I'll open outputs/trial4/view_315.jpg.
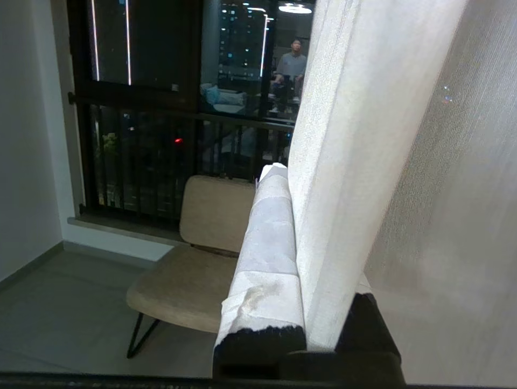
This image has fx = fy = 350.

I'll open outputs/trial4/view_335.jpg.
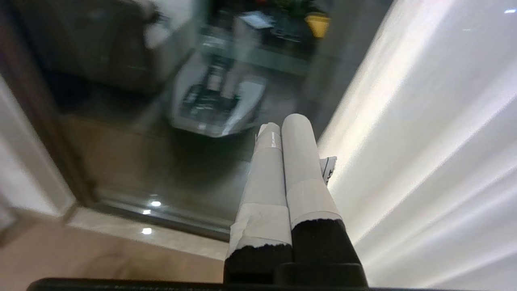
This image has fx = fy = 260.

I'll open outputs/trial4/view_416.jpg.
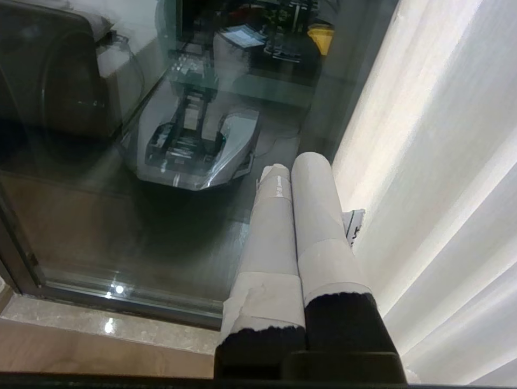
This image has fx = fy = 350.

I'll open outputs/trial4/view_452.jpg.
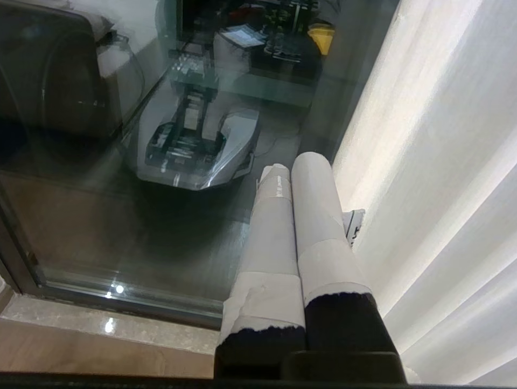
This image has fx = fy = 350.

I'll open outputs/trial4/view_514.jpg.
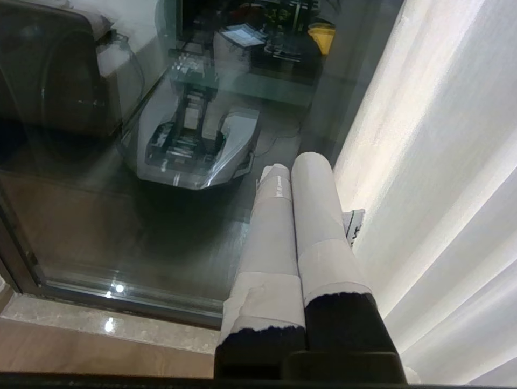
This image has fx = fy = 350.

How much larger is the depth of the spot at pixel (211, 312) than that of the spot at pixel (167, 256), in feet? Around 0.5 feet, I think.
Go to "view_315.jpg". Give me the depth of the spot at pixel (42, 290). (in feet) I'd say 6.2 feet.
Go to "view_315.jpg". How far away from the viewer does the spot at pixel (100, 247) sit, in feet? Somewhere near 7.2 feet.
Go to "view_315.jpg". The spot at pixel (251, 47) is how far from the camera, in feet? Around 5.7 feet.
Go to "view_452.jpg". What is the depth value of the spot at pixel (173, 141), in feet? Roughly 2.2 feet.
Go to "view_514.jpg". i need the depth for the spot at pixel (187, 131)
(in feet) Roughly 2.1 feet from the viewpoint.
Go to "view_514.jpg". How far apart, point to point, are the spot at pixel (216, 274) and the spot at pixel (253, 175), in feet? Roughly 1.2 feet in a straight line.
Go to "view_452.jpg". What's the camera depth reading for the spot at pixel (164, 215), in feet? Approximately 2.7 feet.
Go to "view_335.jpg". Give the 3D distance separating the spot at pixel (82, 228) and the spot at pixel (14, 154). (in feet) ~1.4 feet
